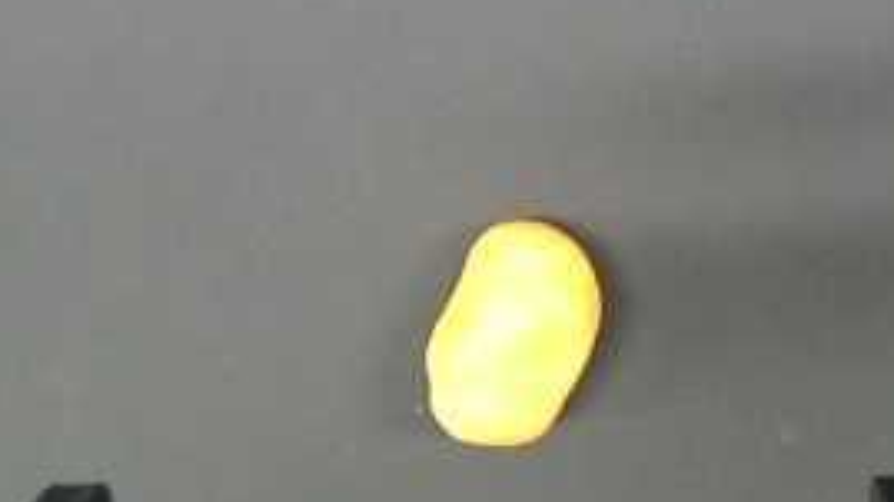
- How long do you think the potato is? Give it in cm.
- roughly 9.5cm
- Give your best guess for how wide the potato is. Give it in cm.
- roughly 6.4cm
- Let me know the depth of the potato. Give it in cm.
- roughly 49.9cm
